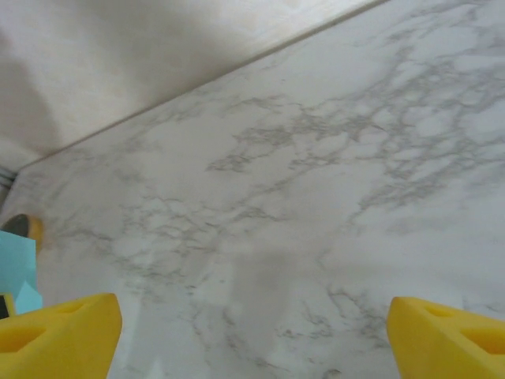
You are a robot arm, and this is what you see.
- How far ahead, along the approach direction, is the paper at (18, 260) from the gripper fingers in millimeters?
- 179mm
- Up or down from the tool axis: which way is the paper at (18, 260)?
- down
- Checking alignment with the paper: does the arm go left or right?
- left
